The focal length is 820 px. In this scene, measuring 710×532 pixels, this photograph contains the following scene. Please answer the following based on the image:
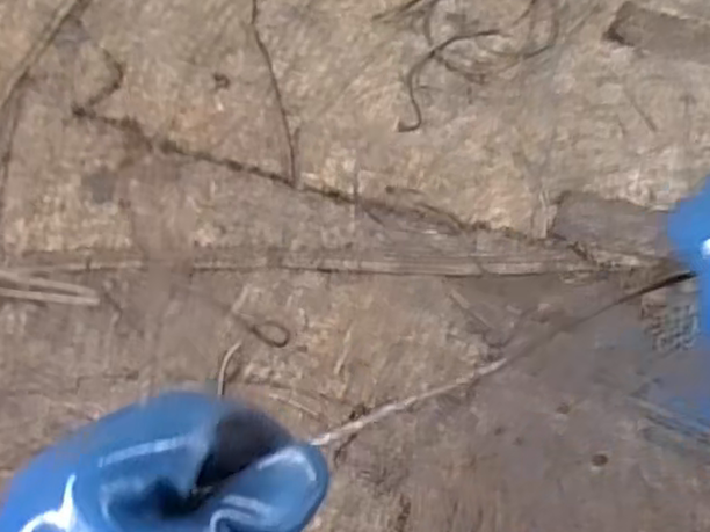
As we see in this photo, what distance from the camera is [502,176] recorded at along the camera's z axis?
1023 mm

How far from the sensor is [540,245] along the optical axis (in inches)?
38.33

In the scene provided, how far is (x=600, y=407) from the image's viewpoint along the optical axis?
0.871 m

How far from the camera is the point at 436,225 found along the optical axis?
0.985m

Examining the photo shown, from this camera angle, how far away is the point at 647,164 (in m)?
1.019

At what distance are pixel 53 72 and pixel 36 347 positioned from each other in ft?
1.332

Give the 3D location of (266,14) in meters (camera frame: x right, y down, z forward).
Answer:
(-0.124, -0.350, 1.164)

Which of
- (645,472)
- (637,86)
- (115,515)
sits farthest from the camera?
(637,86)

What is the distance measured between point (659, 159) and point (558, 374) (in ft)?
1.055

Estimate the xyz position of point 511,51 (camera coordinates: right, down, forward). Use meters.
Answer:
(0.209, -0.284, 1.107)

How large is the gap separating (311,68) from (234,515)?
0.896 meters

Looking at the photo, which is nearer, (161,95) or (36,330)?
(36,330)

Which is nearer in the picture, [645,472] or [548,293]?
[645,472]

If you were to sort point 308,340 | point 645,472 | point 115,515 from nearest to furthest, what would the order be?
point 115,515 → point 645,472 → point 308,340

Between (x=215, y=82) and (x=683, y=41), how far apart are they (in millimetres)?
630

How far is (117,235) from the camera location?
1.006m

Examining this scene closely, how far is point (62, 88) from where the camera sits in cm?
111.8

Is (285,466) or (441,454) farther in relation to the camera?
(441,454)

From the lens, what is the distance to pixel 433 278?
961mm

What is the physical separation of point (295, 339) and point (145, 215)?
9.95 inches

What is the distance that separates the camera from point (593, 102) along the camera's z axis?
3.499 feet

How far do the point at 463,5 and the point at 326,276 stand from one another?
1.491 feet

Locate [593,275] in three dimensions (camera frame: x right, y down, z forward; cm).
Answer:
(27.7, 1.2, 94.7)
